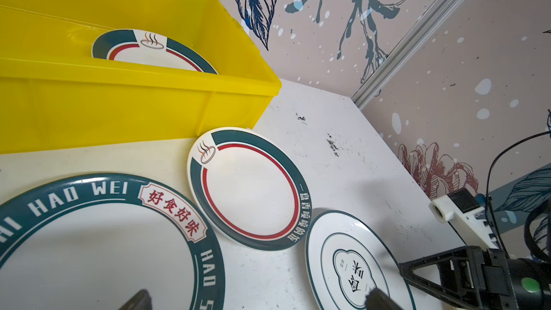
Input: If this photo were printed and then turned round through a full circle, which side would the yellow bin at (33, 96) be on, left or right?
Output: left
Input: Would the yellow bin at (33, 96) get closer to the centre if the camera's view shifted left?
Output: yes
